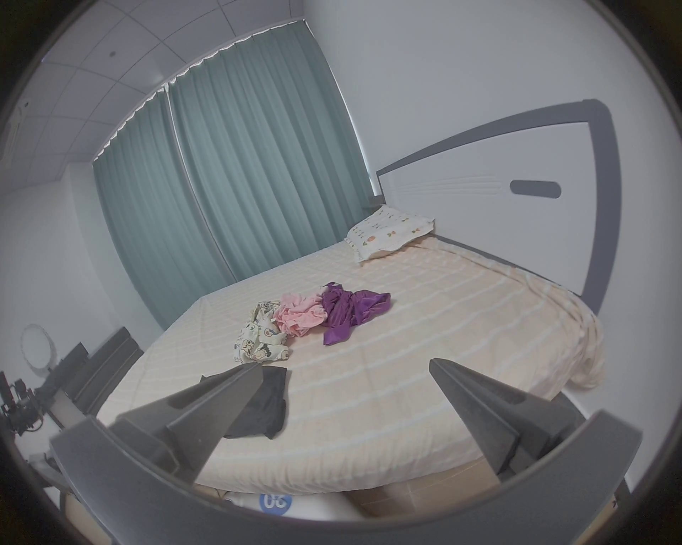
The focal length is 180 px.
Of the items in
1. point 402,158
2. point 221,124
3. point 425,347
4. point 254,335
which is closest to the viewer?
point 425,347

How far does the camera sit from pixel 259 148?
1428 millimetres

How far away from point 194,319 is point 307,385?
116.9cm

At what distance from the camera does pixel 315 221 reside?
1.770 m

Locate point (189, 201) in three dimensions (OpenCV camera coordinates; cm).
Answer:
(-155.9, -73.8, 149.0)

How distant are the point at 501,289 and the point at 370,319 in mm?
401

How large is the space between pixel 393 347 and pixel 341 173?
166.7cm

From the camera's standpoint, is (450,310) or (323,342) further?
(323,342)

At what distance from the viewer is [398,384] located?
1.071 feet

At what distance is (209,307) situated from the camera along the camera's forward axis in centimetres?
117.5

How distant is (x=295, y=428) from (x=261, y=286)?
1.028 m

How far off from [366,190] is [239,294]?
4.841ft

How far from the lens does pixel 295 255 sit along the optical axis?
1863 mm

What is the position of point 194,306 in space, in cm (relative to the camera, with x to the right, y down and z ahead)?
(-131.5, 29.7, 137.4)

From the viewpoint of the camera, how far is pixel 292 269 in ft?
4.271

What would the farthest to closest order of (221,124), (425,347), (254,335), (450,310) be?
(221,124)
(254,335)
(450,310)
(425,347)

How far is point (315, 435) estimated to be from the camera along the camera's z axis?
27.8cm

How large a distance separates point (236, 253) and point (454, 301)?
1939 millimetres

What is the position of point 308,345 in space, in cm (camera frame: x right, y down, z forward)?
(-9.8, 21.9, 53.2)

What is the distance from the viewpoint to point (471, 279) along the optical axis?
0.521 meters

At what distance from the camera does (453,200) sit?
0.647m

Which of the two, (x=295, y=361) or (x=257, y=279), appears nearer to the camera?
(x=295, y=361)
